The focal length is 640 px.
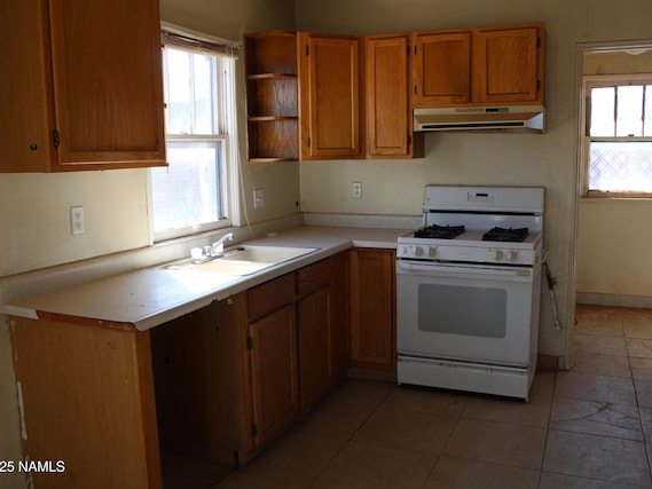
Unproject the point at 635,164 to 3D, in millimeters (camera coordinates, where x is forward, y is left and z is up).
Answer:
(5357, -2616, 678)

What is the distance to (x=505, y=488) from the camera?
2.67 meters

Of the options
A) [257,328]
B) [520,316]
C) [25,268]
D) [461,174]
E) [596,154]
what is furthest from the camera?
[596,154]

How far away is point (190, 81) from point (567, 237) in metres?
2.42

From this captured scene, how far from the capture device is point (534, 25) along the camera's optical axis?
3.58 m

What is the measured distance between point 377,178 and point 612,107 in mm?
2426

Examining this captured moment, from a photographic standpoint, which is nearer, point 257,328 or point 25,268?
point 25,268

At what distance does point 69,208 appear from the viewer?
2614 mm

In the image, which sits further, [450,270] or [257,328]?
[450,270]

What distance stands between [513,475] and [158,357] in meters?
1.67

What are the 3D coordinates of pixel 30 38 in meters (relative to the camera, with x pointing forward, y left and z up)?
(2.10, 0.96, 0.67)

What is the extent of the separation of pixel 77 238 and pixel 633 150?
4.56 m

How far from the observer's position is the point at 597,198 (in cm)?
541

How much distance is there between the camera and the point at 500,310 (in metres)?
3.48

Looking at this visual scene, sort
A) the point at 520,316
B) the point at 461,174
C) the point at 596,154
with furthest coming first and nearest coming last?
the point at 596,154 > the point at 461,174 > the point at 520,316

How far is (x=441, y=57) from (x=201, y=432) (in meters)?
2.44

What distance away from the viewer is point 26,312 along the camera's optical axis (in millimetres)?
2276

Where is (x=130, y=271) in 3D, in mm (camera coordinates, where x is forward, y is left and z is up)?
(2904, 883, -124)

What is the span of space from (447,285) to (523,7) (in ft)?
5.73

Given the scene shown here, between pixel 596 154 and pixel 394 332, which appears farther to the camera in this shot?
pixel 596 154

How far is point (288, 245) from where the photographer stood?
3634mm

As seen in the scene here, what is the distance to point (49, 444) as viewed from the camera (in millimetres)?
2369

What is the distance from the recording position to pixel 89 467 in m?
2.29
